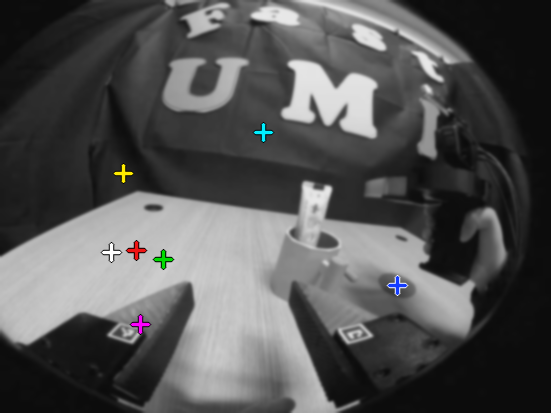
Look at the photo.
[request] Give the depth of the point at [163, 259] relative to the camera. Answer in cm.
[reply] Its depth is about 24.8 centimeters.
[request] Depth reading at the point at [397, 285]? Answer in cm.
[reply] It's 29.5 centimeters away.
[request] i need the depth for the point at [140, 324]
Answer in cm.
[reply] 6.9 centimeters, roughly.
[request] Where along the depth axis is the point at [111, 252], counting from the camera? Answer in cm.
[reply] Around 21.5 centimeters.
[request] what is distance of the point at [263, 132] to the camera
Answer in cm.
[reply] That's 56.2 centimeters.
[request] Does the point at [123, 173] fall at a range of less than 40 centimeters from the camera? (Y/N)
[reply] N
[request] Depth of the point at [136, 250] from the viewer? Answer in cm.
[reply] Depth: 24.5 centimeters.
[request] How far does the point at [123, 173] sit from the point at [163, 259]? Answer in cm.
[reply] The distance is about 51.4 centimeters.
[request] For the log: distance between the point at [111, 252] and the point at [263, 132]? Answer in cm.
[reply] Best guess: 52.9 centimeters.
